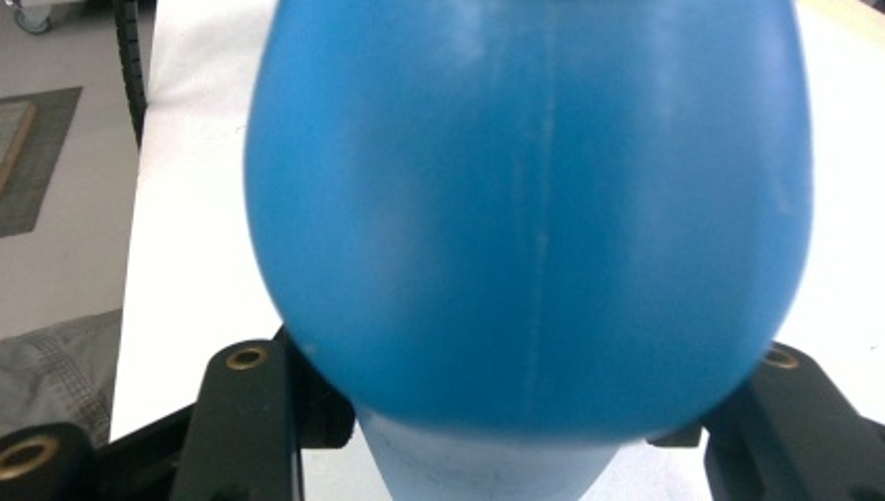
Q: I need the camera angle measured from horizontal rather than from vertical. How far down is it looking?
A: 55 degrees.
